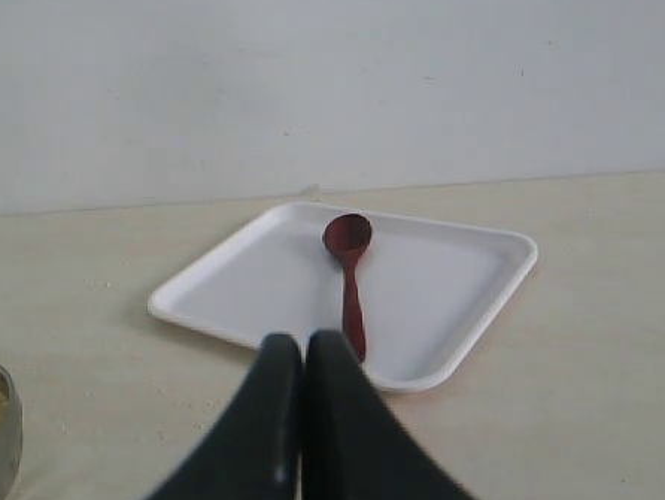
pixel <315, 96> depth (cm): 66.7
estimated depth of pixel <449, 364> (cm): 45.1
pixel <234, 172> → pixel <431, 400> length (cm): 36.5
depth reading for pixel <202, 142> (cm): 71.6
